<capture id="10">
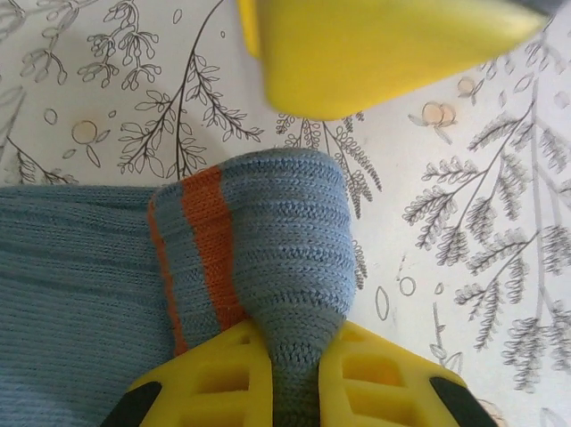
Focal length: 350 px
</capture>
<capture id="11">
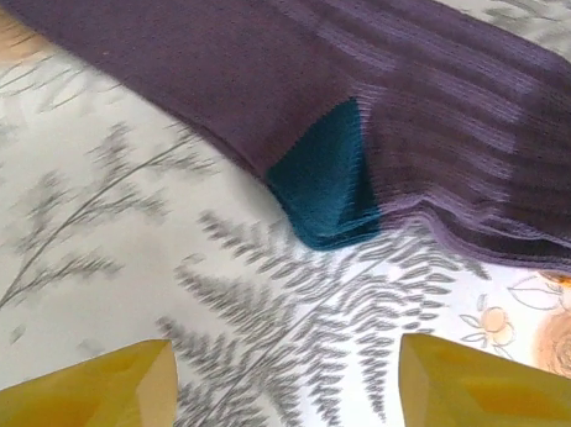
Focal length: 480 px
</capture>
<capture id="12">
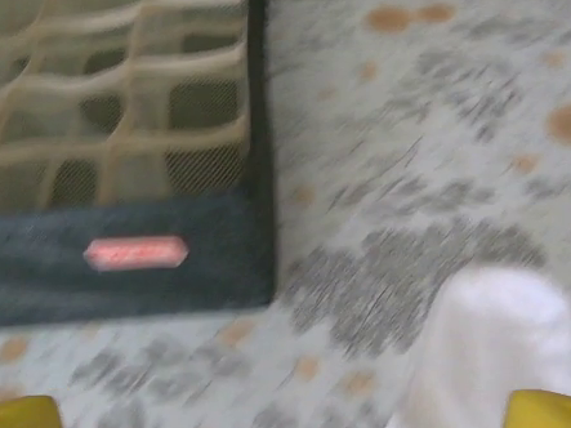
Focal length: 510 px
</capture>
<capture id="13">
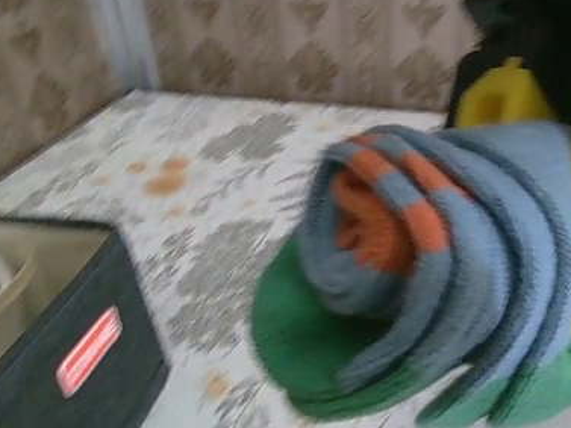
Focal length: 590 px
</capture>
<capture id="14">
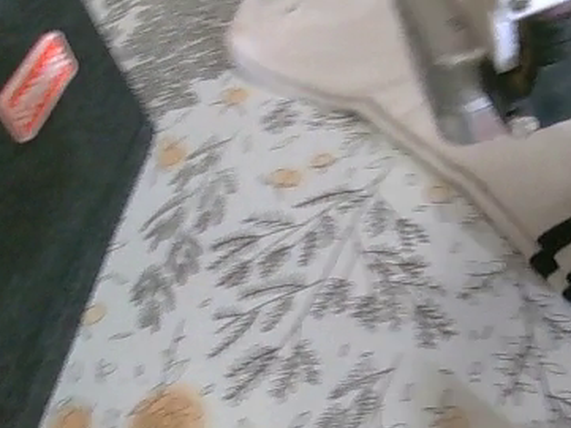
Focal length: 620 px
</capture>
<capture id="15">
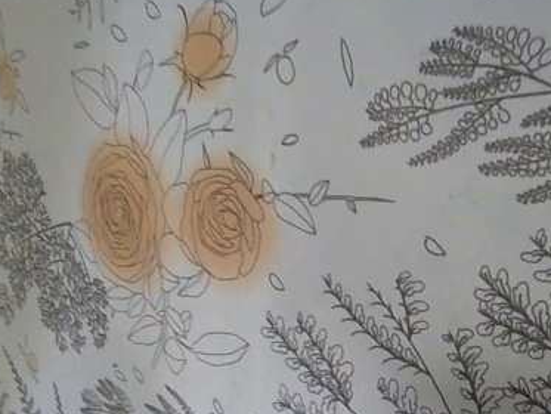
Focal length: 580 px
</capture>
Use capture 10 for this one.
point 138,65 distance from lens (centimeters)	13.2
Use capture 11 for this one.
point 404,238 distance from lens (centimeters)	18.4
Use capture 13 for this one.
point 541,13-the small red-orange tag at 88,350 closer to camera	point 541,13
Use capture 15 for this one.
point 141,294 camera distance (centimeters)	15.8
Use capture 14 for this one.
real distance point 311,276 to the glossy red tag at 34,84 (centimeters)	12.7
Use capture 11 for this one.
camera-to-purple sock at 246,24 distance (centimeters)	16.3
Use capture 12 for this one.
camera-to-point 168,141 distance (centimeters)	26.7
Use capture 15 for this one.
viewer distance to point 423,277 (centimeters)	9.9
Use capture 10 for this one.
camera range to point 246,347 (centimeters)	7.7
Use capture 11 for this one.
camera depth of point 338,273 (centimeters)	17.7
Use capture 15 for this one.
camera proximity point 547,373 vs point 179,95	point 547,373
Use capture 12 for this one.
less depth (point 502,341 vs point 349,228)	point 502,341
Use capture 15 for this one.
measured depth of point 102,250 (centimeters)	16.9
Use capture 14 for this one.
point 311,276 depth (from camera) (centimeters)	23.8
